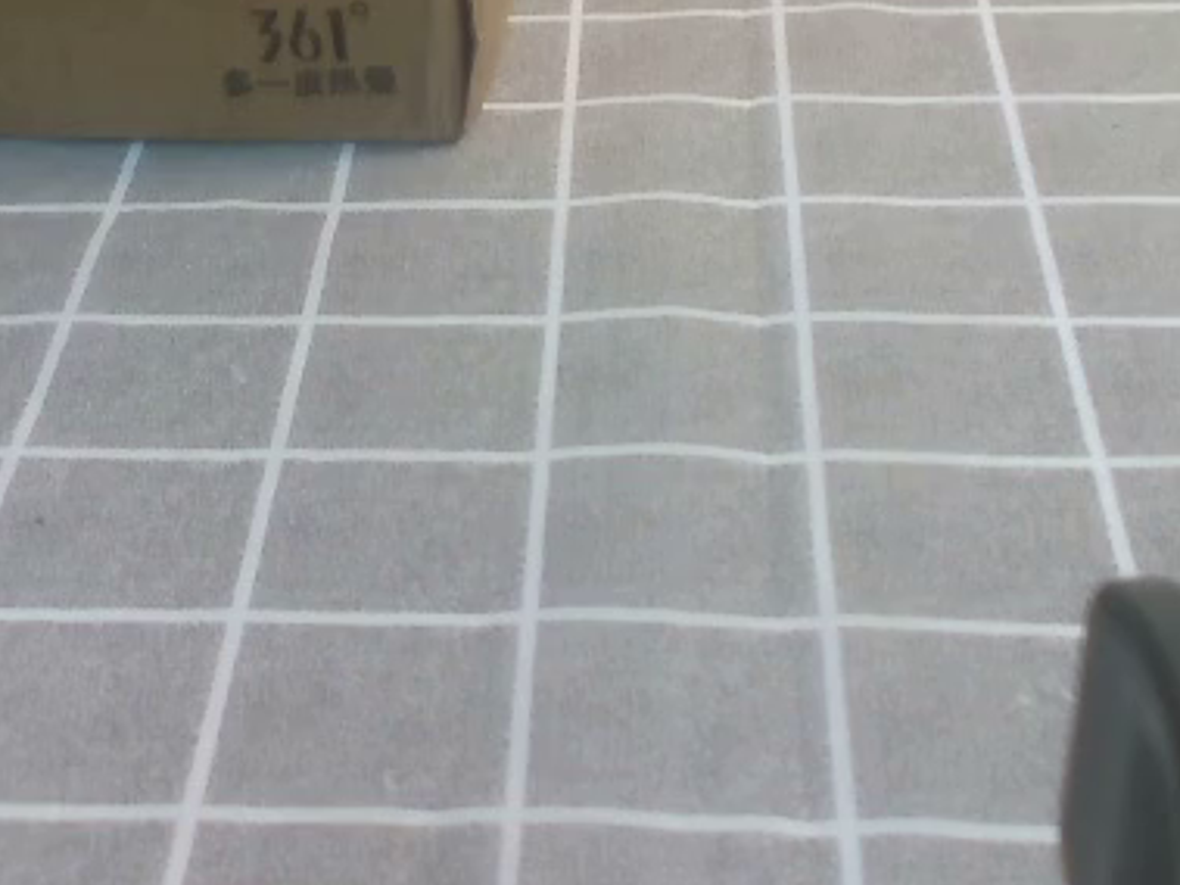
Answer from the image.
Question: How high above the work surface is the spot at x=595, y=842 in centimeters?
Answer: about 0.0cm

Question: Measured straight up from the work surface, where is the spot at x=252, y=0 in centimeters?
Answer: about 4.0cm

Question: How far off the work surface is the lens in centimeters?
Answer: about 22.9cm

